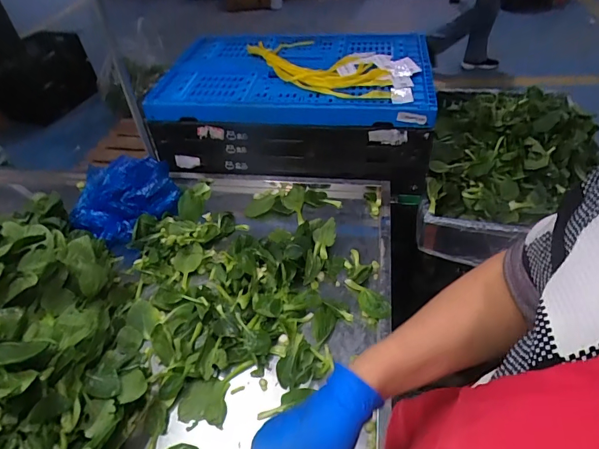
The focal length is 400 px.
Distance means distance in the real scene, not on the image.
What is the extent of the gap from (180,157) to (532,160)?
28.26 inches

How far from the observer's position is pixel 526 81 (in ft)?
6.769

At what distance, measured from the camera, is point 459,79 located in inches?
86.86

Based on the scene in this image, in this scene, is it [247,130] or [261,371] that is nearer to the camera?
[261,371]

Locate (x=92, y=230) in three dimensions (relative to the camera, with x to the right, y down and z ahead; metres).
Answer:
(-0.386, 0.012, 0.753)

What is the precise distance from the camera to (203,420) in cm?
54.5

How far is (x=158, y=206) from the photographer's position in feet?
2.550

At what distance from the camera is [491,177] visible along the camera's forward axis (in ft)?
2.640

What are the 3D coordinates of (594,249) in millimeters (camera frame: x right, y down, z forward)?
(162, 14, 222)

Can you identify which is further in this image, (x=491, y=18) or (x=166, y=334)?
(x=491, y=18)

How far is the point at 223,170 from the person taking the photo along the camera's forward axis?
881 millimetres

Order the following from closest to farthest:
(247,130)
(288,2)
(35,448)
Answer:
(35,448) → (247,130) → (288,2)

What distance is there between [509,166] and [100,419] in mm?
791

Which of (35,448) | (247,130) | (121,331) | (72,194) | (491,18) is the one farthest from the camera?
(491,18)

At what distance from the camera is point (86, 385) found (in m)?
0.494

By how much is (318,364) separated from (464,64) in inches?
80.73

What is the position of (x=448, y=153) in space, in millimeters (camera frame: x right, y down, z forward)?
(321, -153, 868)

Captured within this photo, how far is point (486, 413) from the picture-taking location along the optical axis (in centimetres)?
23.0

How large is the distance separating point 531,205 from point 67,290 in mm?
816

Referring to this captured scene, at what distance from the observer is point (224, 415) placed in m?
0.547

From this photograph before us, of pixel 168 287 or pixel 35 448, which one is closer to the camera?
pixel 35 448

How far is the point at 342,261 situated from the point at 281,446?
1.335ft

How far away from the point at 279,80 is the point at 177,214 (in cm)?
34.3
